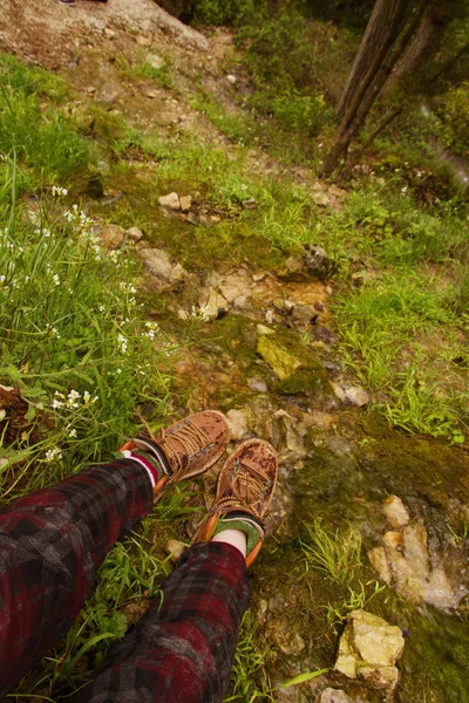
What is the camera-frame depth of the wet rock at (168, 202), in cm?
367.8
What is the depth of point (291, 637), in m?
1.582
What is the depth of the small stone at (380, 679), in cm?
147.5
